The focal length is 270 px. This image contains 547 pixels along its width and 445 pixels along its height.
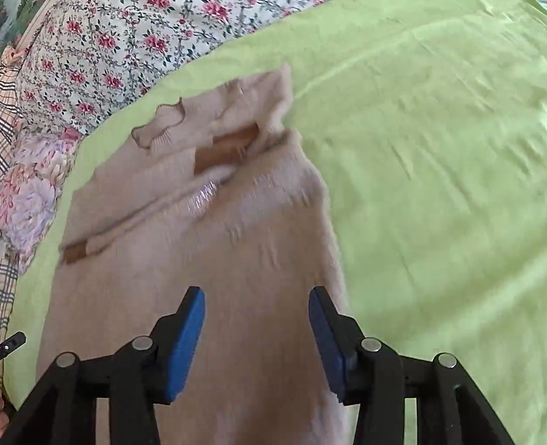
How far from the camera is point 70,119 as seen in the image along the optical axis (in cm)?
56.2

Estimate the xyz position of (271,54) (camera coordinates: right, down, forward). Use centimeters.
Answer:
(0.0, -27.3, 37.9)

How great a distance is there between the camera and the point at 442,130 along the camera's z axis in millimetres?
182

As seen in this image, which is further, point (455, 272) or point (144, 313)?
point (144, 313)

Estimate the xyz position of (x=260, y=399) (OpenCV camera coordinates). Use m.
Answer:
(-0.006, 0.100, 0.130)

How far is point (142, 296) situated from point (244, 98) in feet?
0.950

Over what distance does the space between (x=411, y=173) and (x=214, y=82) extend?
38.2 centimetres

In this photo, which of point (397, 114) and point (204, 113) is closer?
point (397, 114)

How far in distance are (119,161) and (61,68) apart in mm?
350

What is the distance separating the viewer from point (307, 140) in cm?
25.7

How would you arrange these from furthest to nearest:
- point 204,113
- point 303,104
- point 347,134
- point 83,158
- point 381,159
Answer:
point 83,158, point 204,113, point 303,104, point 347,134, point 381,159

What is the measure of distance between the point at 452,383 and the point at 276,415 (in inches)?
3.84

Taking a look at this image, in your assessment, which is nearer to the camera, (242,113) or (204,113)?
(242,113)

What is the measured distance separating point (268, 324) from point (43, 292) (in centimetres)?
48.7

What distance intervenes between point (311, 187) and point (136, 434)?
19.0cm

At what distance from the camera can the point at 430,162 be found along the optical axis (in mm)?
172

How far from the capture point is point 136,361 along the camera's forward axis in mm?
64

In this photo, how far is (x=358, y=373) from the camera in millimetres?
70

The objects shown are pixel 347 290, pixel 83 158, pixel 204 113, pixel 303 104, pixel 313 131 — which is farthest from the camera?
pixel 83 158

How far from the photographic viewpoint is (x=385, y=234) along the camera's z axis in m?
0.161

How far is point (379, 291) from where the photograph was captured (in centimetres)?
14.2

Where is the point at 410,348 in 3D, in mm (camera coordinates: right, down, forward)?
(71, 64, 115)

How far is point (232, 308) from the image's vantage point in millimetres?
184
